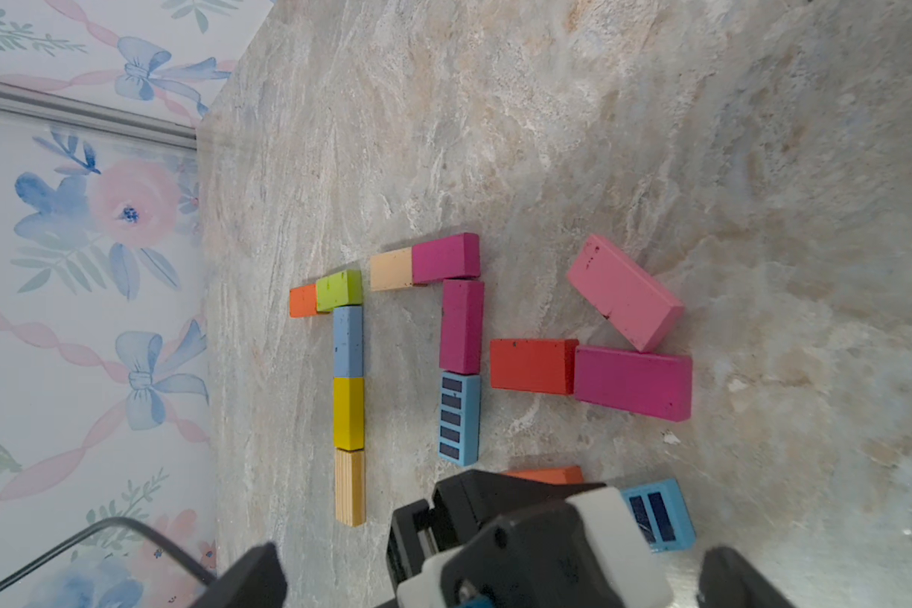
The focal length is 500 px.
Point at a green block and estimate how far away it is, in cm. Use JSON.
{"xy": [339, 288], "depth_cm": 46.9}
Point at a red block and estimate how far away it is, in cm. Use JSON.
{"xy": [533, 366], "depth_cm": 30.7}
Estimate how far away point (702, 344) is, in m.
0.252
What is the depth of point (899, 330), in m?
0.198
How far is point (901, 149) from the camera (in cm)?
19.9
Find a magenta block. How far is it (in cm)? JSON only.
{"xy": [632, 381], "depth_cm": 26.1}
